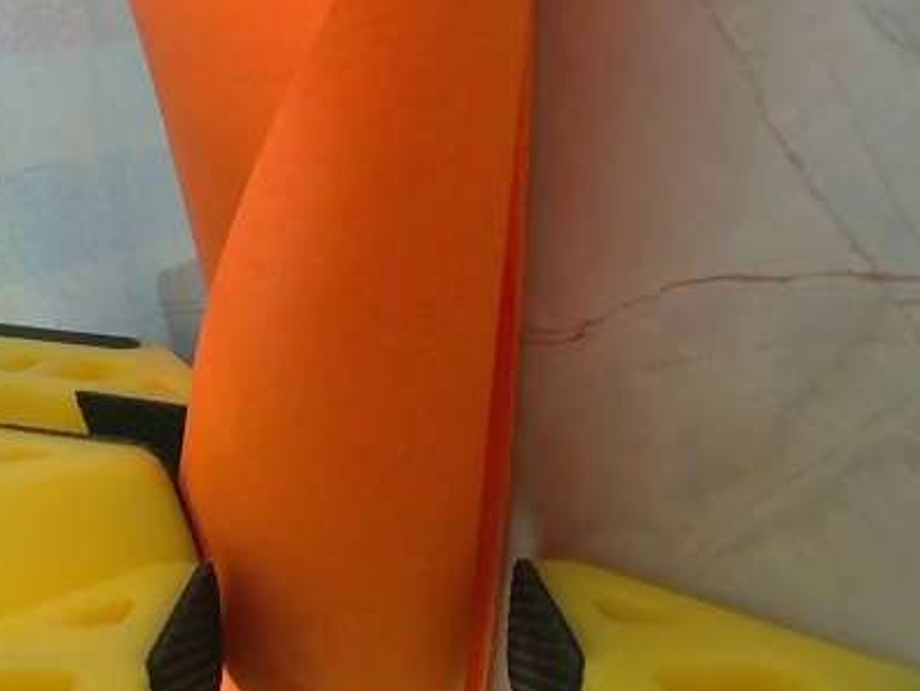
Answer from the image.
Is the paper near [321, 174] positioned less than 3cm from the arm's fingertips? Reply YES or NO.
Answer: NO
